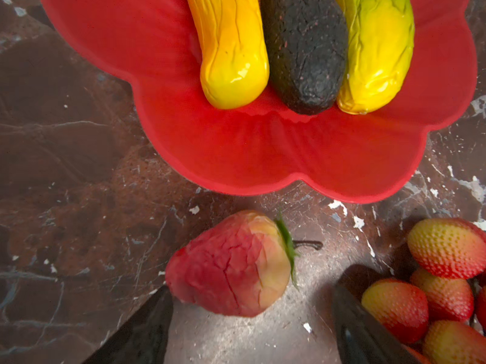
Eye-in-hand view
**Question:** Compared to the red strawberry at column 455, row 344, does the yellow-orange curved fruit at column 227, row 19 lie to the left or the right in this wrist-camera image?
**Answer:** left

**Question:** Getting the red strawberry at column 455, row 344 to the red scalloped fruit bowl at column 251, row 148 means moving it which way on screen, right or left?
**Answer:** left

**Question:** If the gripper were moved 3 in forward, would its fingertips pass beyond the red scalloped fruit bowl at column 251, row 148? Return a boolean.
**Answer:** true

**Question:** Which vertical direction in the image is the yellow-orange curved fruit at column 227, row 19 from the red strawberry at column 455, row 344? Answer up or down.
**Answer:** up

